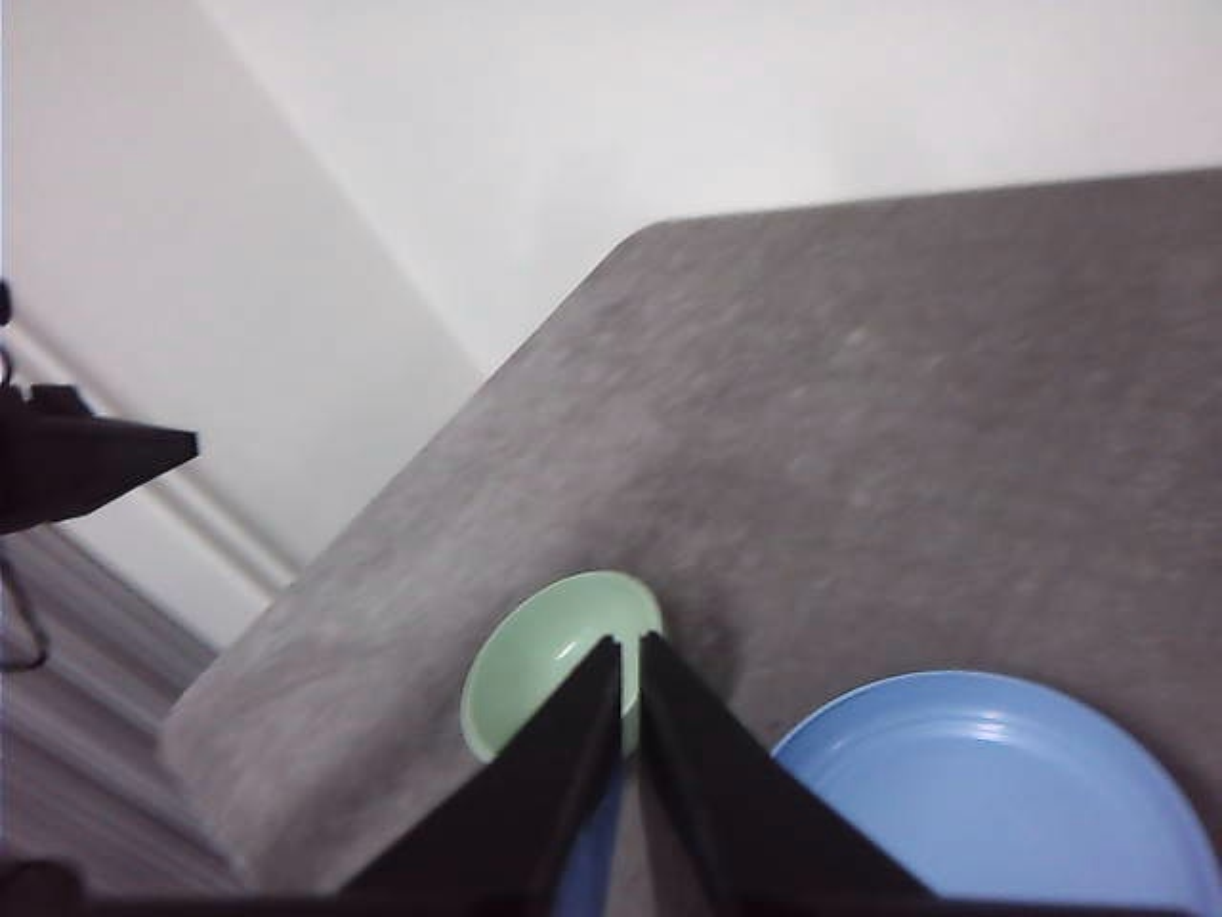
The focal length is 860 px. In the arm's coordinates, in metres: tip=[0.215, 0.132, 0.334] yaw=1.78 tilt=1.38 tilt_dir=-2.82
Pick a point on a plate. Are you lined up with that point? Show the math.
Plate: at (1003, 791)
Where the gripper would land if lowered vertically: below the image
Offset right in the image ≈ 0.028 m
Offset up in the image ≈ 0.153 m
Image right, in the arm's axes = (cos(yaw), sin(yaw)) = (cos(1.78), sin(1.78)) = (-0.208, 0.978)
Image up, in the arm's axes = (-sin(yaw), cos(yaw)) = (-0.978, -0.208)
Move = offset right × image right + offset up × image up = 0.028 × (-0.208, 0.978) + 0.153 × (-0.978, -0.208) = (-0.155, -0.004) m
Goal = tip + move = (0.215, 0.132) + (-0.155, -0.004) = (0.060, 0.128) m
Distance to move = √((-0.155)² + (-0.004)²) = 0.155 m
Lined up (within 0.02 m)? 0.155 ≥ 0.02, so no
